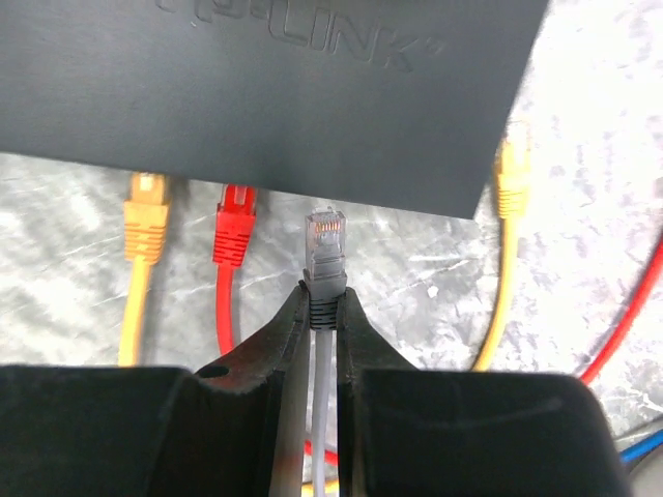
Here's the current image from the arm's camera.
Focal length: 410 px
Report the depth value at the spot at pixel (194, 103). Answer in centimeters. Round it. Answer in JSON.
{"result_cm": 12}

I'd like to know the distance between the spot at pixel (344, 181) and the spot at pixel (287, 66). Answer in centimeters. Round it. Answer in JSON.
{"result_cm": 4}

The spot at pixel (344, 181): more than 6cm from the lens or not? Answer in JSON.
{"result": true}

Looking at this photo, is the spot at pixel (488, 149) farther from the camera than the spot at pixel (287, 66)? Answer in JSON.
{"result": true}

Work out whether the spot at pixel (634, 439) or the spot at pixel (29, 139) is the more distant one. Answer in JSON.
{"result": "spot at pixel (634, 439)"}

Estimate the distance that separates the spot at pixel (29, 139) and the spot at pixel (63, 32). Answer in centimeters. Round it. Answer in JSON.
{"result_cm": 3}

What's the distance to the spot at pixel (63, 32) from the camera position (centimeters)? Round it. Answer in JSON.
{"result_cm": 10}

